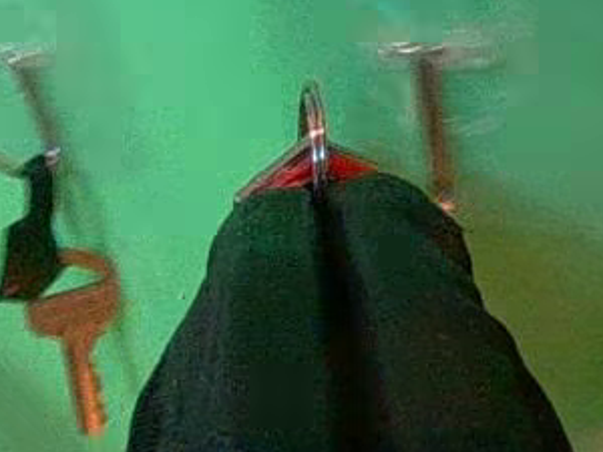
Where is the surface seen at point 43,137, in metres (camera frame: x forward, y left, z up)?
(0.177, 0.057, 0.020)

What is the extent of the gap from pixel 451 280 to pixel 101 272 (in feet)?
0.409

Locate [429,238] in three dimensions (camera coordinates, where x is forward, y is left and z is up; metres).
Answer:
(0.085, -0.013, -0.001)

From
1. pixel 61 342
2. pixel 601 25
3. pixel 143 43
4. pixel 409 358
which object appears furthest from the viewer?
pixel 61 342

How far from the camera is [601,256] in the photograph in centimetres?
11.1

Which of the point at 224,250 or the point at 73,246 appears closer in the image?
the point at 224,250

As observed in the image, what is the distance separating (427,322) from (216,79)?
78 mm

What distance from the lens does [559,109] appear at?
104 millimetres

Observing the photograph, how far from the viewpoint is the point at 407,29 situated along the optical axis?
0.110m

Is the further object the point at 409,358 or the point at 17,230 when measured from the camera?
the point at 17,230

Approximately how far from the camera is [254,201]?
0.093 meters

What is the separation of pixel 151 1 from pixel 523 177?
0.069m

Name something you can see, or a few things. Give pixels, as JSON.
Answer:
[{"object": "key ring", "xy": [314, 115]}]

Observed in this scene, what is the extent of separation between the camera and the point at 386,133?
0.120 metres

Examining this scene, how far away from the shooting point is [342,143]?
12.6cm

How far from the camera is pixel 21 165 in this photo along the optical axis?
0.184 metres

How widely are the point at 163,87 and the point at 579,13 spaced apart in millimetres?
76

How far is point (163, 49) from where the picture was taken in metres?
0.141
